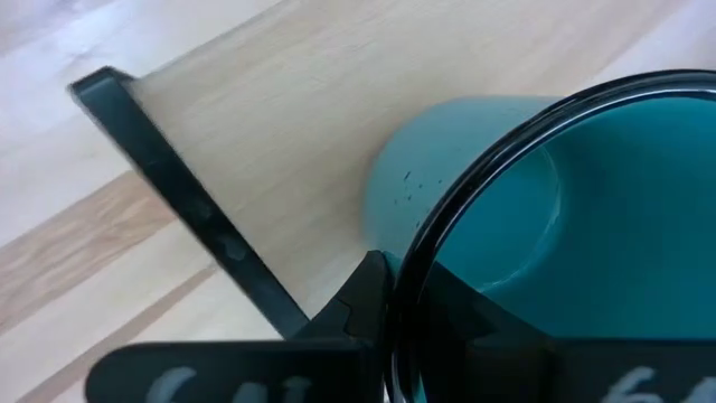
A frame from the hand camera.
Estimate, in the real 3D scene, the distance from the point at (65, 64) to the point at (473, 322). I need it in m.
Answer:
It's about 0.269 m.
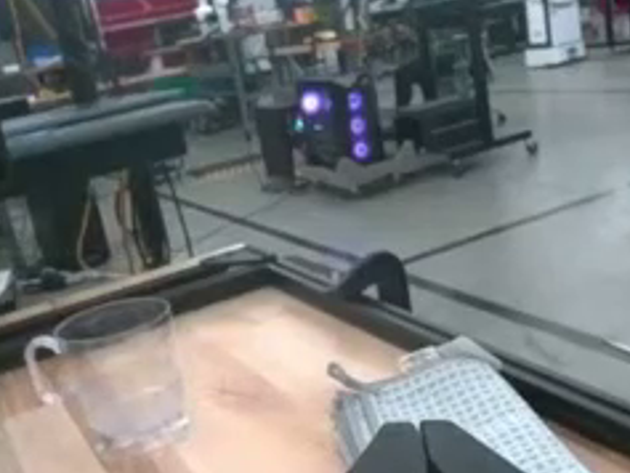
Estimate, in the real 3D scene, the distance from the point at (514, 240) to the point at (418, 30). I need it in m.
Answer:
It's about 1.852 m.
